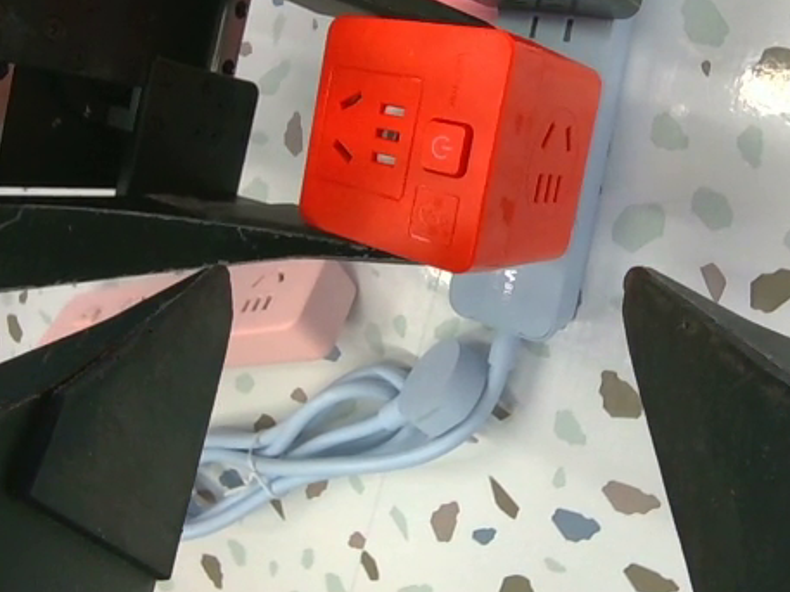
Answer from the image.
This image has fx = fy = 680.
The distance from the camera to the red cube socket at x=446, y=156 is 16.3 cm.
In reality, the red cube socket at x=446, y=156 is 7.9 cm wide.
